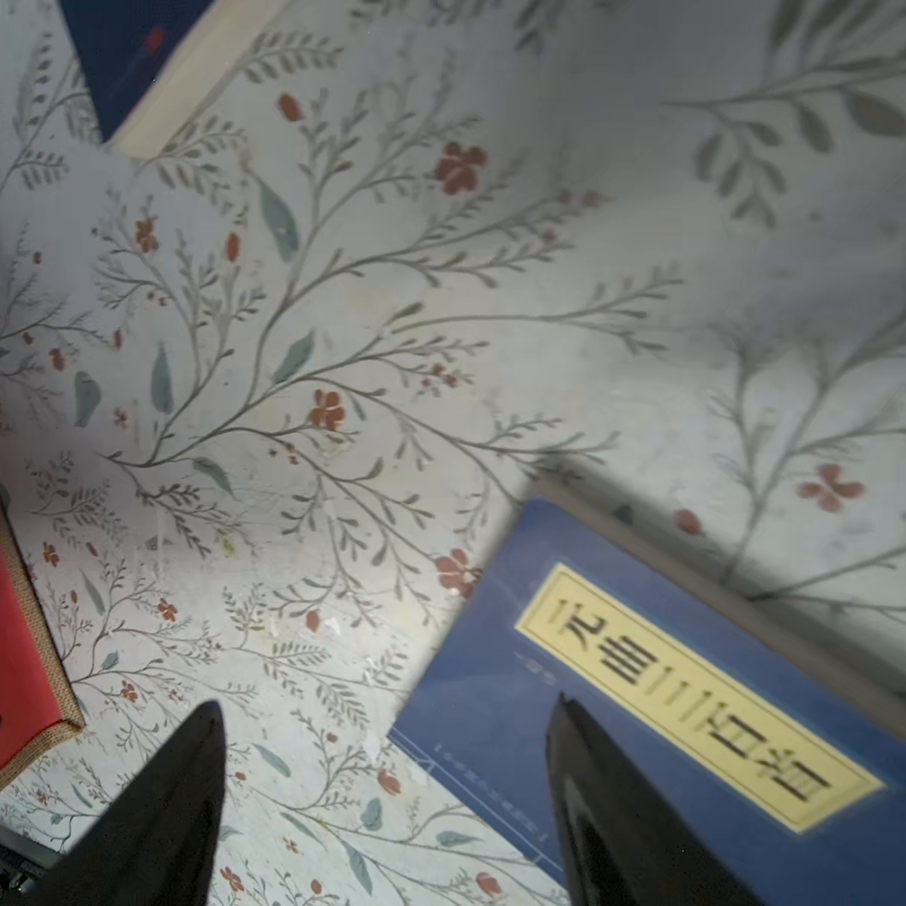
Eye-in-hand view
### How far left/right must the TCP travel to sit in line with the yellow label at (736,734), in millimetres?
101 millimetres to the right

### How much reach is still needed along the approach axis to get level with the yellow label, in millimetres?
38 millimetres

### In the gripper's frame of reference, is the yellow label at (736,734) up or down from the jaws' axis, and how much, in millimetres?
51 millimetres down

